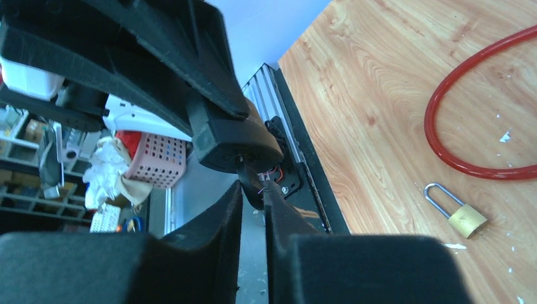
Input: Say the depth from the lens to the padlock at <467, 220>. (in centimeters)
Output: Approximately 29.5 cm
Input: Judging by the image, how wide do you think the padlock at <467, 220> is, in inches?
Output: Approximately 1.0 in
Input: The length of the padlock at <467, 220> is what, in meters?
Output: Approximately 0.074 m
